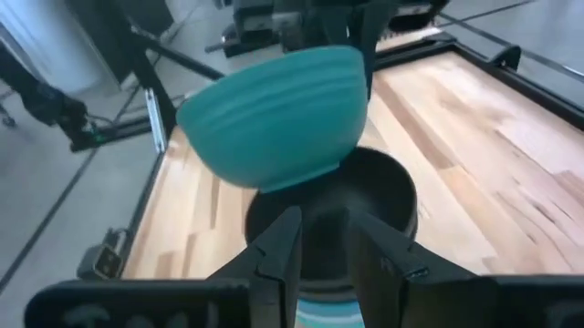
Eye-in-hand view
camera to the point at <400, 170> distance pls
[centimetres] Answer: I'd say 25.3 cm.
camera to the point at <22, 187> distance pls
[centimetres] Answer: I'd say 238.0 cm.
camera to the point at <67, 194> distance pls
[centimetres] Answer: I'd say 215.2 cm.
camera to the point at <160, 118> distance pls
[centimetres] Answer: I'd say 69.4 cm.
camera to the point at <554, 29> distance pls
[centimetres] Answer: I'd say 240.5 cm.
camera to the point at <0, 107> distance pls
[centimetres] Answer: I'd say 332.7 cm.
